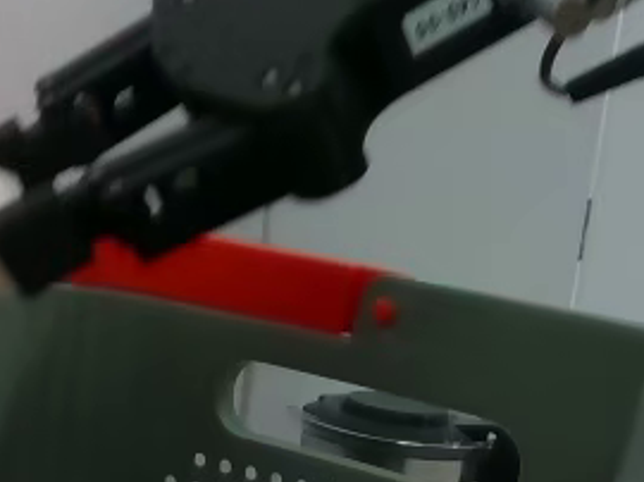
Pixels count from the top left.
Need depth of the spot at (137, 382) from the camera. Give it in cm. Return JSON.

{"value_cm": 49.1}

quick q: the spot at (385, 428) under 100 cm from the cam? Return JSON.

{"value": true}

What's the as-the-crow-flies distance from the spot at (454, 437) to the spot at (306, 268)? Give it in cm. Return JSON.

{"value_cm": 15.4}

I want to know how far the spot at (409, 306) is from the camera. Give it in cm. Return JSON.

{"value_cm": 44.6}

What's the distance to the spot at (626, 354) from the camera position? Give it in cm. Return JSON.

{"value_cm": 40.1}

